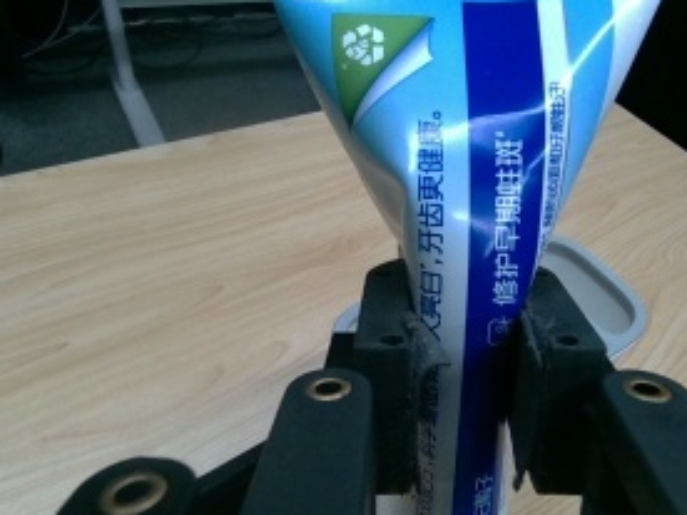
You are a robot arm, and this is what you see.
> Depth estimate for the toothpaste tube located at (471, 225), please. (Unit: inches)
Around 3.1 in.
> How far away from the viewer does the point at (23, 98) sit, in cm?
Roughly 161.4 cm from the viewpoint.
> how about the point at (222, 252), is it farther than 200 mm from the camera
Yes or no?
yes
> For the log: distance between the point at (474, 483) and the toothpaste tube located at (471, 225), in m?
About 0.048 m, straight-line.
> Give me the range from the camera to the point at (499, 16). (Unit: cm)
The depth is 7.1 cm.
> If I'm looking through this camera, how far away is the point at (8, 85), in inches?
Estimated at 64.9 in.
